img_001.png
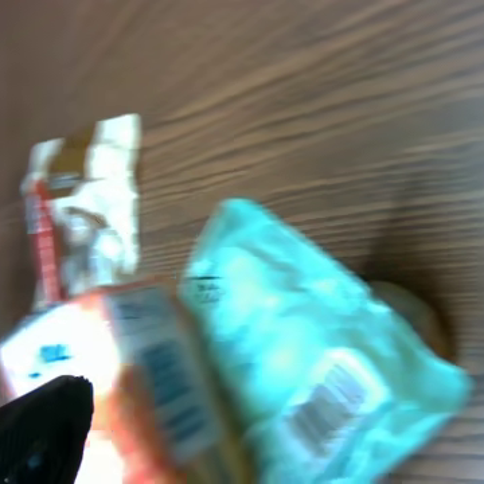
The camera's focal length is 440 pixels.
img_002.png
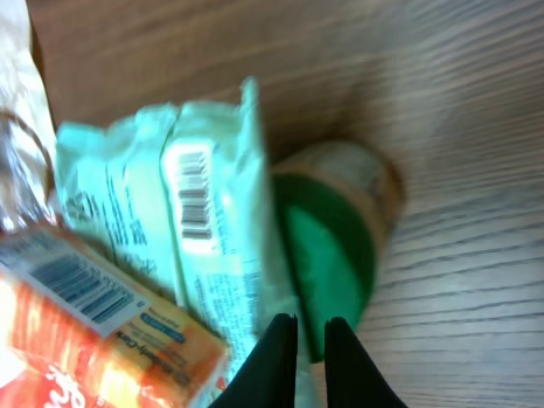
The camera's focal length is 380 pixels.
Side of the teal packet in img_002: left.
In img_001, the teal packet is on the right.
